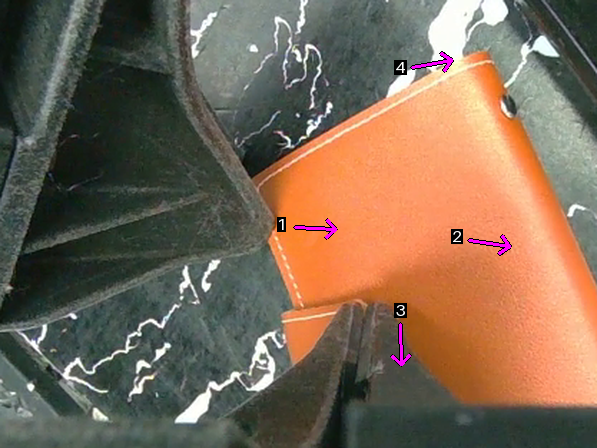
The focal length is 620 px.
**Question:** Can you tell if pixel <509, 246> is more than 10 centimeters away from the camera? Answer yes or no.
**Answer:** yes

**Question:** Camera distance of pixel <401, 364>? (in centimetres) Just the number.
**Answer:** 9.9

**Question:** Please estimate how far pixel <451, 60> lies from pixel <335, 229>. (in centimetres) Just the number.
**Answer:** 5.7

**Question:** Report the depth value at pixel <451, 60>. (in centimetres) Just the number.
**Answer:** 16.8

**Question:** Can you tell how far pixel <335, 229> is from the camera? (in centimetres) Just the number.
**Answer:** 16.8

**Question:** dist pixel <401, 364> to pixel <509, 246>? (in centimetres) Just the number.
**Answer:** 6.1

